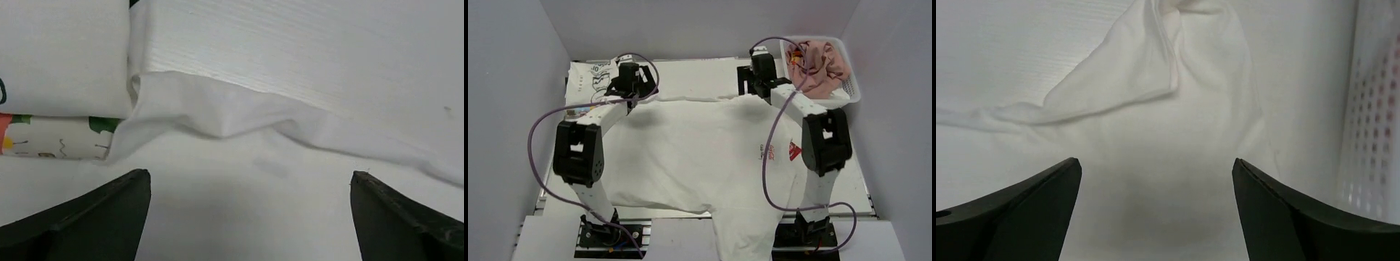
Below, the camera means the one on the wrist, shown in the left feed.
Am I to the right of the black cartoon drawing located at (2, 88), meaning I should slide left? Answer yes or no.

yes

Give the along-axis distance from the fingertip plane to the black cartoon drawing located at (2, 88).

Something like 4.1 centimetres.

